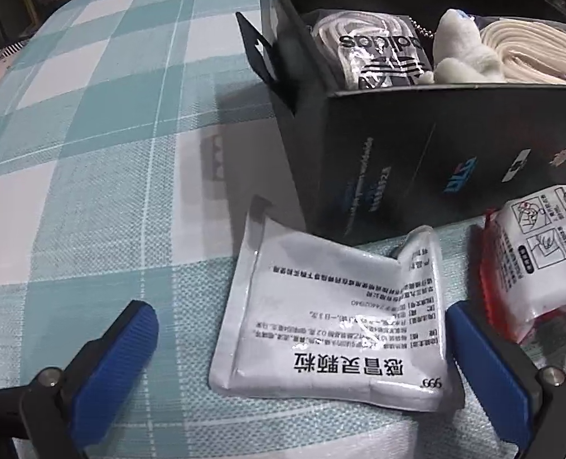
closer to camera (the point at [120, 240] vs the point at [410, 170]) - the point at [410, 170]
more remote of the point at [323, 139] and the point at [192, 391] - the point at [192, 391]
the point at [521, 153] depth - 10.0 centimeters
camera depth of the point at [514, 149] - 9.7 centimeters
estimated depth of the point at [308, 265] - 11.5 centimeters
